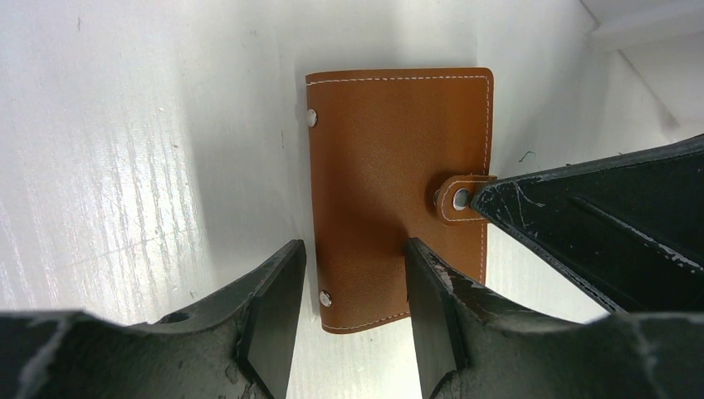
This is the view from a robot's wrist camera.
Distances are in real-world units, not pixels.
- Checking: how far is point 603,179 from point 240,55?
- About 5.3 inches, straight-line.
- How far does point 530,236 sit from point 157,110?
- Looks like 5.7 inches.
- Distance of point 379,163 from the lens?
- Maybe 5.6 inches.
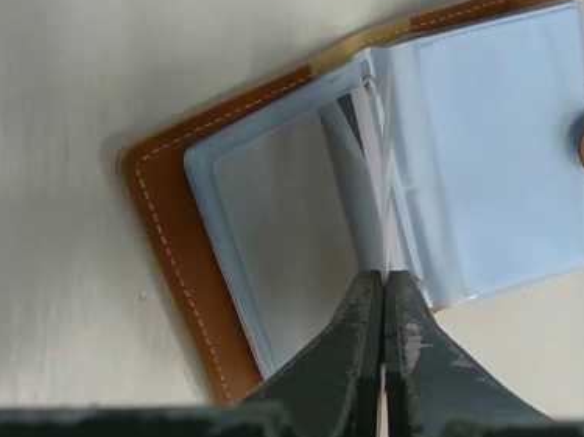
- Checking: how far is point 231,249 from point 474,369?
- About 3.5 inches, straight-line.
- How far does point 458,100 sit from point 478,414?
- Looks like 5.7 inches.
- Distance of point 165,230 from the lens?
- Maybe 6.3 inches.
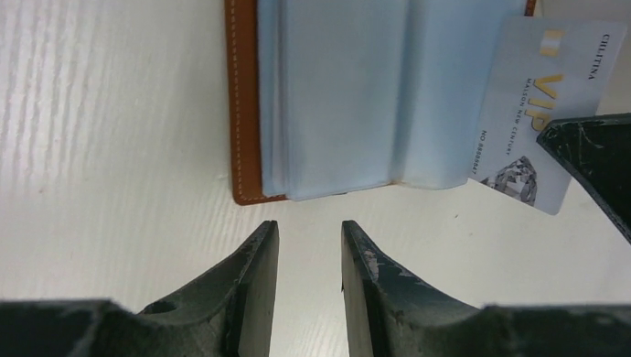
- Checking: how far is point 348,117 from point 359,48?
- About 1.3 inches, straight-line.
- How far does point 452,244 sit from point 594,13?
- Looks like 5.6 inches.
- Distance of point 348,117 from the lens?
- Maybe 7.4 inches.
